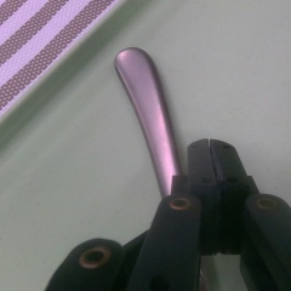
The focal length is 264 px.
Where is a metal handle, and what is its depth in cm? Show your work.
Location: (150, 109)
Edges: (139, 124), (168, 114)
Size in pixels = sqrt((168 - 139)^2 + (124 - 114)^2) = 31 px
True size ≈ 1.4 cm
Distance = focal length * true size / size in pixels = 264 * 1.4 / 31 = 11.9 cm
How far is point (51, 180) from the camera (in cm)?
12.0
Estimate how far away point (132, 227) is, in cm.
11.3
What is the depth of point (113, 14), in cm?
13.1
